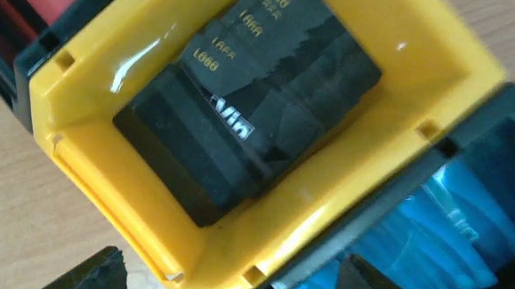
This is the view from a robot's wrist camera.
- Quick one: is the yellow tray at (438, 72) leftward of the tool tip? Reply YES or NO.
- NO
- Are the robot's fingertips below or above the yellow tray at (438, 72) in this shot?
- below
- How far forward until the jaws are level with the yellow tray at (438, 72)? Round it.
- 7 centimetres
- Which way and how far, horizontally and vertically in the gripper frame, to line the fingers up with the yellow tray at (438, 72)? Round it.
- right 8 centimetres / up 3 centimetres
